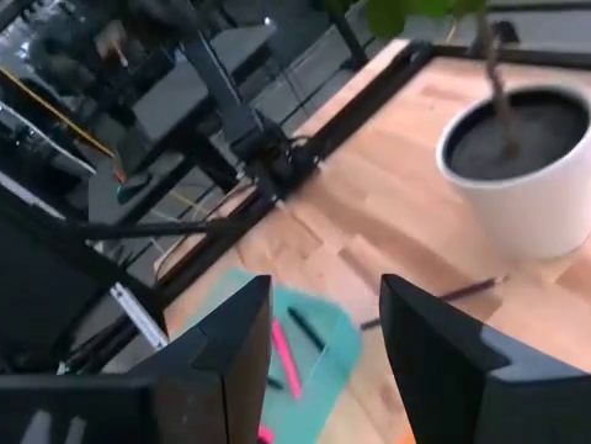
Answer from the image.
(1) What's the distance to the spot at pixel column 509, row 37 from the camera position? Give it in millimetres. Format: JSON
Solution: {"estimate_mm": 672}
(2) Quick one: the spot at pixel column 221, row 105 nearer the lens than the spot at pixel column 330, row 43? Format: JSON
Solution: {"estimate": true}
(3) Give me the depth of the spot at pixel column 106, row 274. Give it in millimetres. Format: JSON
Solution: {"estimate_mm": 713}
